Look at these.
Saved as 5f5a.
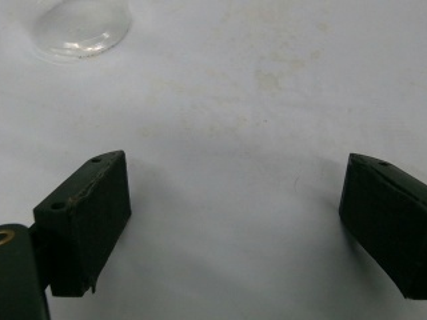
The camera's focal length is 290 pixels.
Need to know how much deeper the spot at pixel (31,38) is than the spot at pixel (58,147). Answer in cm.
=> ~2.7cm.
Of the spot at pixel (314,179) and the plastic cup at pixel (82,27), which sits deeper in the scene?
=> The plastic cup at pixel (82,27).
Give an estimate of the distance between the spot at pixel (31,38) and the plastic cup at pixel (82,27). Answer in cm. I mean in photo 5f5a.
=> ~2.5cm.
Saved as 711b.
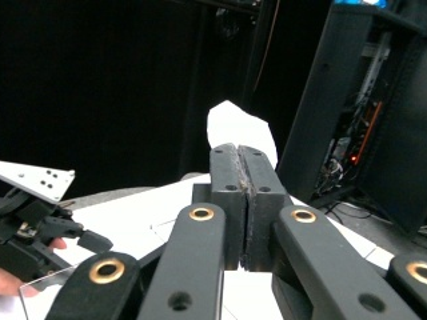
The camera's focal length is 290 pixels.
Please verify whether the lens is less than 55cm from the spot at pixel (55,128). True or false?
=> False.
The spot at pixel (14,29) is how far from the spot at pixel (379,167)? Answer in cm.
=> ~197.0cm.
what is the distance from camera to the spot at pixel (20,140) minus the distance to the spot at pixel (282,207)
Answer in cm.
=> ~93.3cm.
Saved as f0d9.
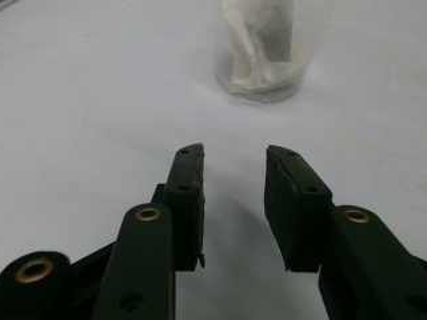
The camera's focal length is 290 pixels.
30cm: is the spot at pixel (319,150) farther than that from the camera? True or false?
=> False.
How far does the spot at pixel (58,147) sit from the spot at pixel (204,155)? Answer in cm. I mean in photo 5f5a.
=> ~5.8cm.
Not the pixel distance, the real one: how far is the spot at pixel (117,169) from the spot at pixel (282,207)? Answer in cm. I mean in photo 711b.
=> ~130.8cm.
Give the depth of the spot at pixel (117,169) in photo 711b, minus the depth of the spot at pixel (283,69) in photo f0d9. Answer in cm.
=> 115.6cm.
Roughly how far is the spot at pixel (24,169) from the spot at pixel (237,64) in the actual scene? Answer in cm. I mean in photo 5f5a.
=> ~10.1cm.
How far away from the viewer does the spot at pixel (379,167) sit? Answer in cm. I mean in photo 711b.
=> ~183.3cm.
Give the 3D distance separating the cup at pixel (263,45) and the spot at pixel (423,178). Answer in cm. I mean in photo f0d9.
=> ~9.5cm.
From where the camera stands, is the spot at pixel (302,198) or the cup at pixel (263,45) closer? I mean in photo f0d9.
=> The spot at pixel (302,198).
